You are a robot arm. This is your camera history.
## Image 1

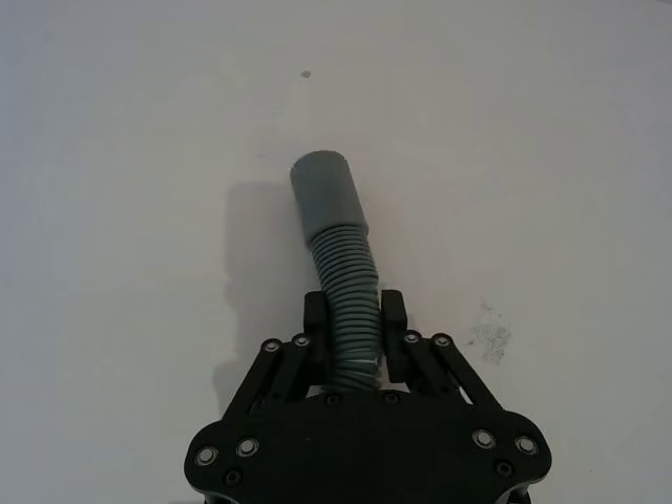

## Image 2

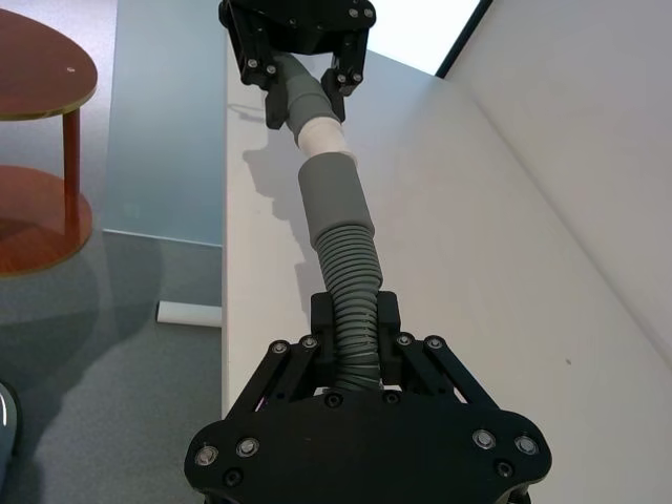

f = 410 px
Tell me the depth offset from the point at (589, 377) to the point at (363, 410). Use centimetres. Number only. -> -25.9
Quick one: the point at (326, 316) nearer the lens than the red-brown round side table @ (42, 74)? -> Yep.
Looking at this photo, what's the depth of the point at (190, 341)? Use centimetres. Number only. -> 108.9
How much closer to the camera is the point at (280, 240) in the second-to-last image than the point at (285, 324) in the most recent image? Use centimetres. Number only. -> 10.0
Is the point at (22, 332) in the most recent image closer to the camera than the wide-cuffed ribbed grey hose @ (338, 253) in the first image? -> Nope.
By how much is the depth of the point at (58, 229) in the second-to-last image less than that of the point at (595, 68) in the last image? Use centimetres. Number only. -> 40.3
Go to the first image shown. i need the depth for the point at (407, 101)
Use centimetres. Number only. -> 22.3
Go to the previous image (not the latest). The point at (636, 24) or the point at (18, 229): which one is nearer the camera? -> point at (18, 229)
